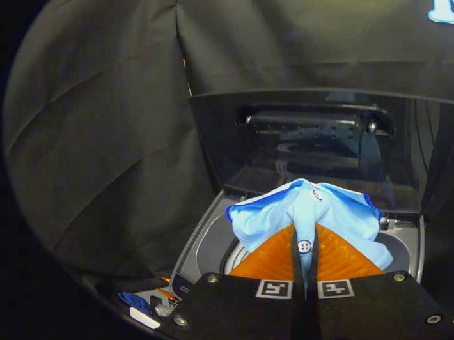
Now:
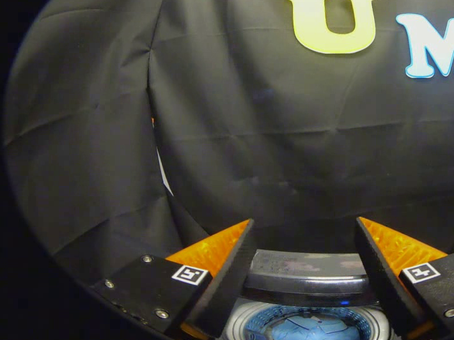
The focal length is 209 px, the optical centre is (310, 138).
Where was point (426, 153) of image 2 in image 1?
[447, 97]
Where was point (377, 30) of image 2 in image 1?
out of view
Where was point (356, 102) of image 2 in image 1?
[377, 39]
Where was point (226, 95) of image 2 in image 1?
[252, 34]
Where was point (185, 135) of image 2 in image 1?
[215, 72]
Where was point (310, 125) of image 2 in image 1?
[332, 59]
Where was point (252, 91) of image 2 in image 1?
[276, 29]
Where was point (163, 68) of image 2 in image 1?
[190, 17]
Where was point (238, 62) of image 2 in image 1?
[261, 5]
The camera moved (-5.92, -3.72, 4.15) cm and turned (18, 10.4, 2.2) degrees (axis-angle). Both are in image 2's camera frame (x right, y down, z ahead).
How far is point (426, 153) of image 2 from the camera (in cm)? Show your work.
In image 1: (447, 97)
Lens distortion: too large to triangulate
Estimated depth ≈ 68.2 cm
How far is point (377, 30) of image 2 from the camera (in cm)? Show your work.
In image 1: out of view, so can't triangulate
Estimated depth ≈ 61.4 cm
